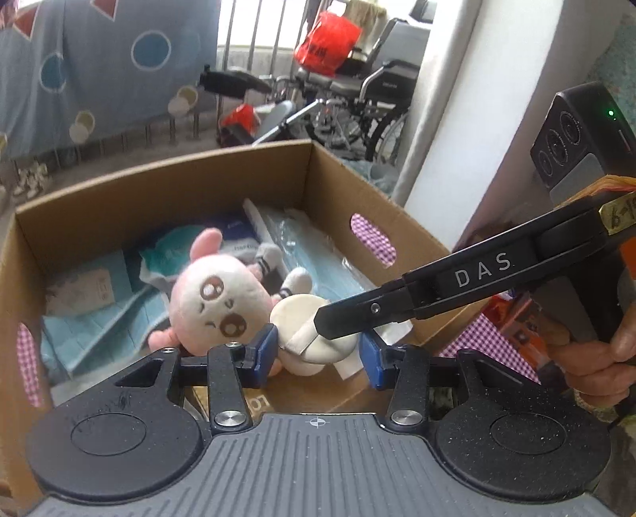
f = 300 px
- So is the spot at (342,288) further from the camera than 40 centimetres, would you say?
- no
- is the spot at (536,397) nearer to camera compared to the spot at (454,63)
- yes
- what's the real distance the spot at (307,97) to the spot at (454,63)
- approximately 77 centimetres
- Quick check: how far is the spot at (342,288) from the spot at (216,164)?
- approximately 19 centimetres
